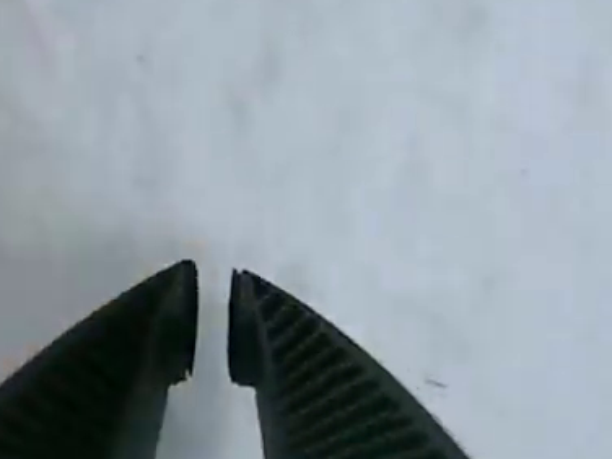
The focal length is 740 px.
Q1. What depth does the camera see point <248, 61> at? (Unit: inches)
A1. 5.6 in.

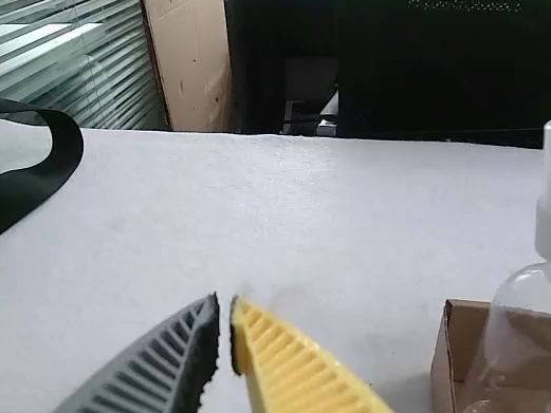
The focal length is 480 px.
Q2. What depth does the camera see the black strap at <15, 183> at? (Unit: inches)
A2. 12.1 in.

